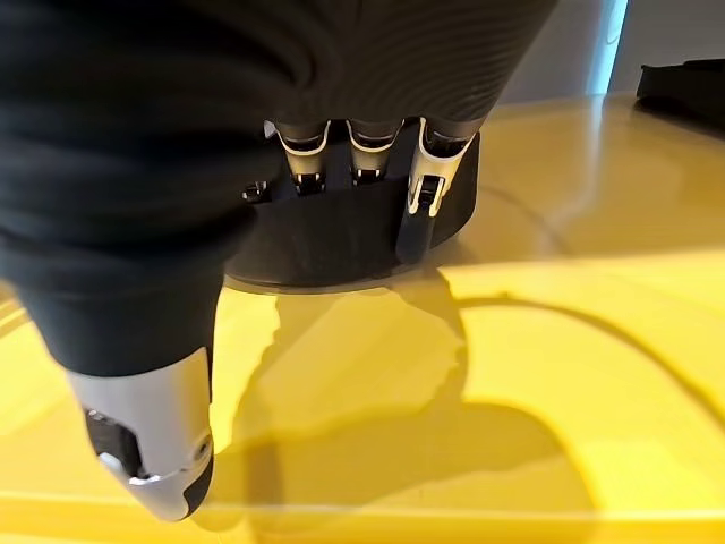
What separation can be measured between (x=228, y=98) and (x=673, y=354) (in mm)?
141

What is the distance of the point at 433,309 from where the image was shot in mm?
140

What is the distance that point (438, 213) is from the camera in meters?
0.15

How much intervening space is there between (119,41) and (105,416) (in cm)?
5.7

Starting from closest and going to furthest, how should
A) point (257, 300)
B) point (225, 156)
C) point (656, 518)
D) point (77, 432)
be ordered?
point (225, 156)
point (656, 518)
point (77, 432)
point (257, 300)

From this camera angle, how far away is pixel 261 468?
9.7 centimetres

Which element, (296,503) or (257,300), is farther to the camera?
(257,300)

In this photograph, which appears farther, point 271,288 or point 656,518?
point 271,288

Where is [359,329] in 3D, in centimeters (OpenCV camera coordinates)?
(0.5, 1.5, 13.6)

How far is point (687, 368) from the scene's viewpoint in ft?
0.35

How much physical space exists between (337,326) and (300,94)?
92 mm

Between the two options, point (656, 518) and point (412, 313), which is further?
point (412, 313)

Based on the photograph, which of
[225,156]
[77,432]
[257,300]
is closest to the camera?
[225,156]

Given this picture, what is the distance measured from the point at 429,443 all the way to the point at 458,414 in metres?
0.01

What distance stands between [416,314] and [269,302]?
0.06 meters

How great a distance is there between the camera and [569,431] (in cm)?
9.6

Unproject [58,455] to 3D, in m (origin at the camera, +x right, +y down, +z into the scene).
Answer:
(-0.088, 0.051, 0.110)

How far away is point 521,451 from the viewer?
0.306 ft

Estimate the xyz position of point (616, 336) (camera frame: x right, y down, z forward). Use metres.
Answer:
(0.091, 0.016, 0.120)

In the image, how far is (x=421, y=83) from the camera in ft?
0.22

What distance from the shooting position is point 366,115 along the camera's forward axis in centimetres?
7.3

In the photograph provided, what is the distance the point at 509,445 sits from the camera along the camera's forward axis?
95 mm
